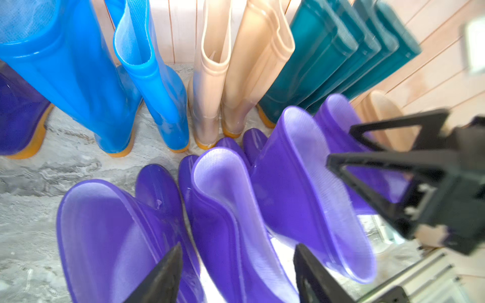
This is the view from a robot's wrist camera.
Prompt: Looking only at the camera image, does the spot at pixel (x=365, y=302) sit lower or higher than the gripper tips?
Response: Lower

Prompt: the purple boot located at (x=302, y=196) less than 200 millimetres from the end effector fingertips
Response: Yes

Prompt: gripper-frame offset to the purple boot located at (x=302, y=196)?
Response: Right 66 millimetres / down 27 millimetres / forward 76 millimetres

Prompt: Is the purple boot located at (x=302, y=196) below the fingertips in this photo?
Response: No

